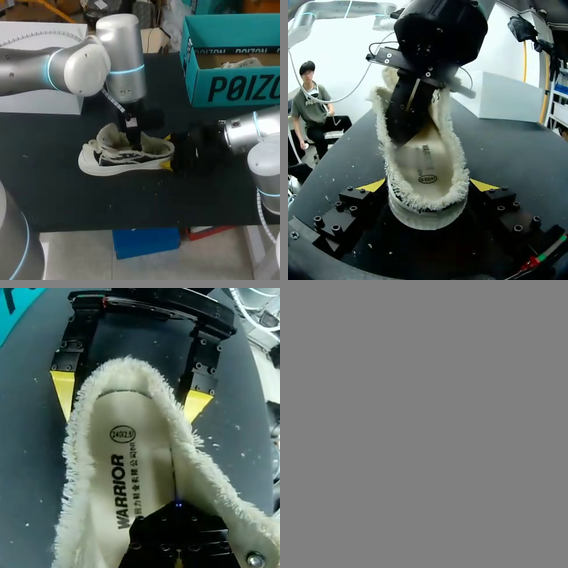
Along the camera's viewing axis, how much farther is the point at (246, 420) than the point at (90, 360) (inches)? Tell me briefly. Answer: 0.9 inches.
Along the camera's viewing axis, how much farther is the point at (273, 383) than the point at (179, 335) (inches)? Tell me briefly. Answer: 43.5 inches.
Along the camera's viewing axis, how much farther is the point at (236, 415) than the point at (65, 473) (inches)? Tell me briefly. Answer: 1.8 inches.
